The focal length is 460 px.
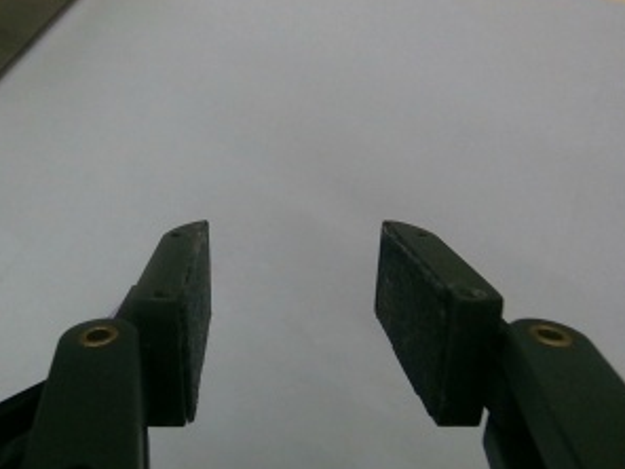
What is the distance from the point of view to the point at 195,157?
0.19m

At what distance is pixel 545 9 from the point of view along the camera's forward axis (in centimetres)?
24.1

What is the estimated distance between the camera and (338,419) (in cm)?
15.3

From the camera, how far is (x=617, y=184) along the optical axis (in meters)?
0.20

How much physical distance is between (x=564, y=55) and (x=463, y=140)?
0.239ft

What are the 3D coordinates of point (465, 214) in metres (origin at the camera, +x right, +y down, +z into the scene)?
(0.060, -0.008, 0.189)

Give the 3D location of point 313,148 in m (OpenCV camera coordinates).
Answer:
(0.000, -0.036, 0.197)

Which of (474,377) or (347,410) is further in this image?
(347,410)

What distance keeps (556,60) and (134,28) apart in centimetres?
20.3

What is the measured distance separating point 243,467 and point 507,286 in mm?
113

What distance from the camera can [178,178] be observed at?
0.613 feet

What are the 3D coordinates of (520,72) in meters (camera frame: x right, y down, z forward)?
(0.094, -0.074, 0.222)

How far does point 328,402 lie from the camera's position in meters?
0.15

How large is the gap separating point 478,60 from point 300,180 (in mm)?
106

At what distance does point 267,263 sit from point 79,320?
0.07 metres

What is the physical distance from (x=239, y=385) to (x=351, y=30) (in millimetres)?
173

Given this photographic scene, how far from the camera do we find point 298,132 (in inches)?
7.89

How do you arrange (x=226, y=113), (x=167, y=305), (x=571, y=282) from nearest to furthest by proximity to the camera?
(x=167, y=305)
(x=571, y=282)
(x=226, y=113)

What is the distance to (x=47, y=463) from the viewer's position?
0.04 meters

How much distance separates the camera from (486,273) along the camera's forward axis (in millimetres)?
179

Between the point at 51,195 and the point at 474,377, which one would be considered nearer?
the point at 474,377

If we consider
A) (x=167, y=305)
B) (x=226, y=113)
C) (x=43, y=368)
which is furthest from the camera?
(x=226, y=113)
